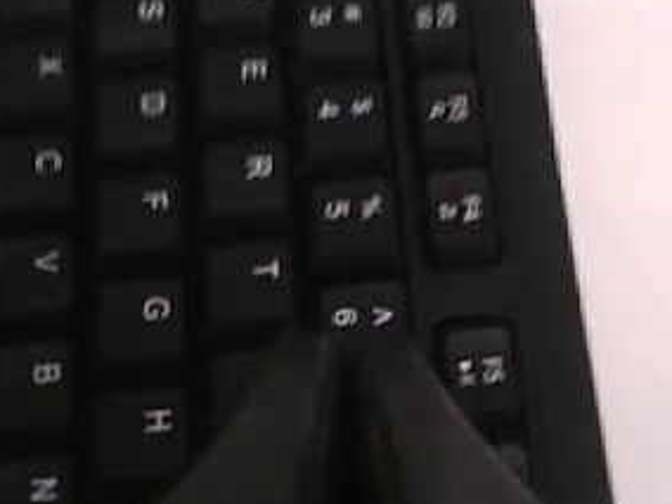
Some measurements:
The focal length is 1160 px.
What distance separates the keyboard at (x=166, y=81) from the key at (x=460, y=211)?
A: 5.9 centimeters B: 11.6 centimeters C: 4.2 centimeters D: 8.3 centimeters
A: 5.9 centimeters
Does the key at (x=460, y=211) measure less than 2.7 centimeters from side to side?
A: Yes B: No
A: Yes
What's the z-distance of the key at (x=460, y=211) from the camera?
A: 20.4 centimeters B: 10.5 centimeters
A: 20.4 centimeters
